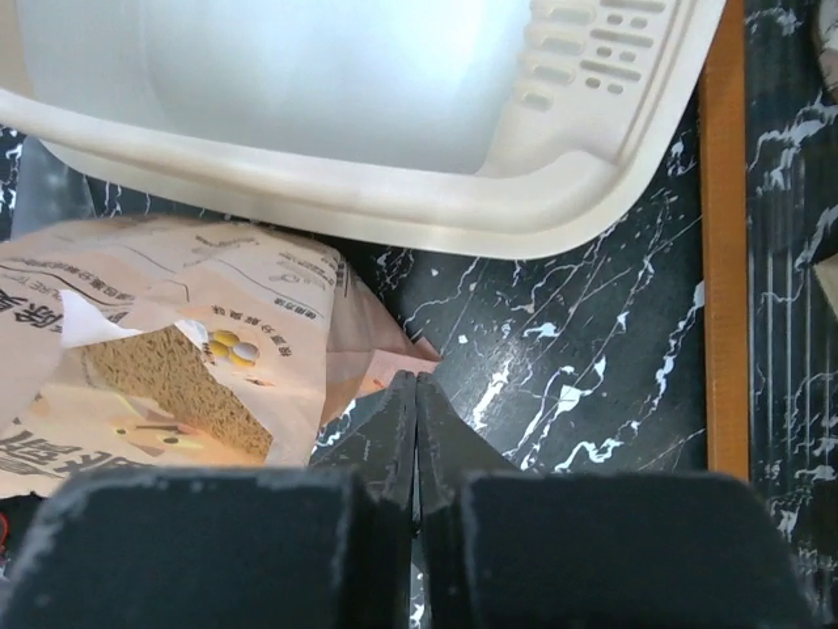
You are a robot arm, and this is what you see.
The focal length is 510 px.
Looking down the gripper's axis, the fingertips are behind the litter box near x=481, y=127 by 0.211 meters.
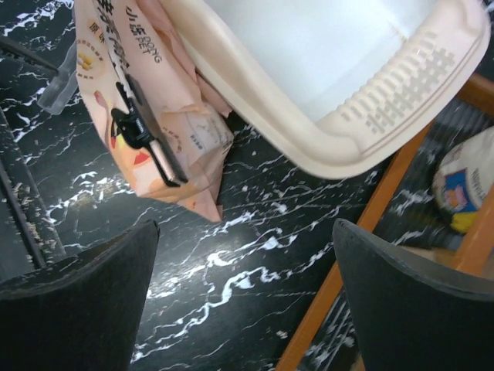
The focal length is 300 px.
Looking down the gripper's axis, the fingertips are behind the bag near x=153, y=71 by 0.171 meters.
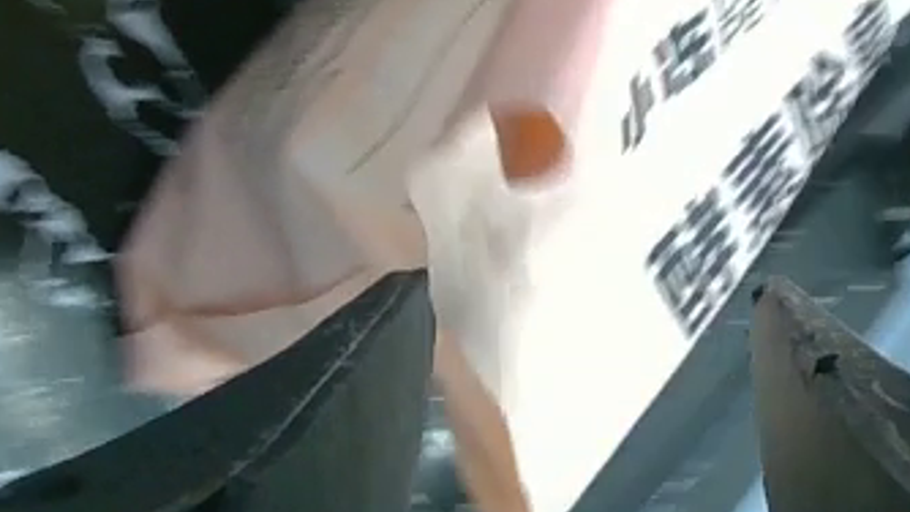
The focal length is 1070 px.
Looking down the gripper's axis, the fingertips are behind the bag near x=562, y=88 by 0.033 meters.
